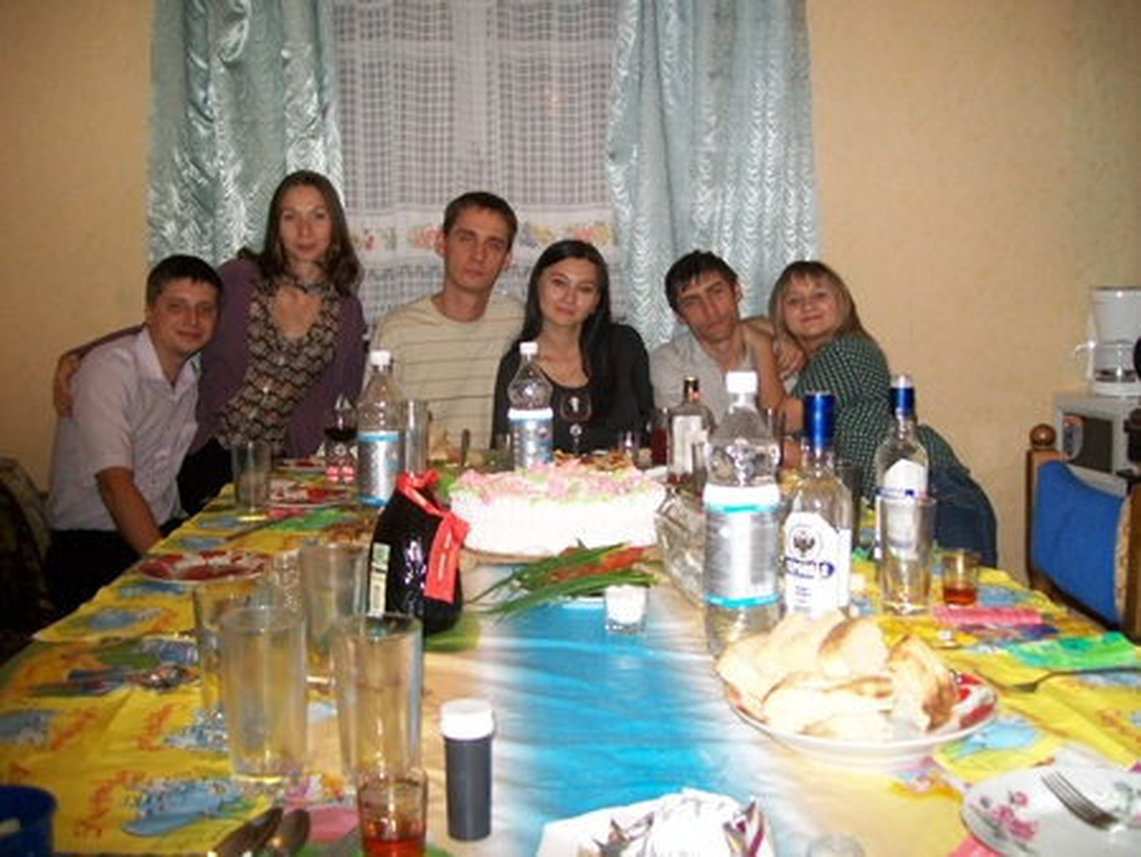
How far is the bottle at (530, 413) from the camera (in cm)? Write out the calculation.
Endpoints: (528, 341), (528, 469)
Actual span ~ 24.7 cm
Span in pixels = 469 - 341 = 128 px
Focal length ~ 1120 px
Distance = focal length * actual span / span in pixels = 1120 * 24.7 / 128 = 216.1 cm
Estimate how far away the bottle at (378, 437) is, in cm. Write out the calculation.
Endpoints: (379, 349), (378, 506)
Actual span ~ 29.4 cm
Span in pixels = sqrt((379 - 378)**2 + (506 - 349)**2) = 157 px
Distance = focal length * actual span / span in pixels = 1120 * 29.4 / 157 = 209.7 cm
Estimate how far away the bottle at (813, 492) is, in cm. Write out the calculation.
Endpoints: (818, 391), (818, 616)
Actual span ~ 27.3 cm
Span in pixels = 616 - 391 = 225 px
Distance = focal length * actual span / span in pixels = 1120 * 27.3 / 225 = 135.9 cm
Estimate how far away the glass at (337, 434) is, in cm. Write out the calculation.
Endpoints: (341, 394), (338, 483)
Actual span ~ 20.0 cm
Span in pixels = sqrt((341 - 338)**2 + (483 - 394)**2) = 89 px
Distance = focal length * actual span / span in pixels = 1120 * 20.0 / 89 = 251.7 cm
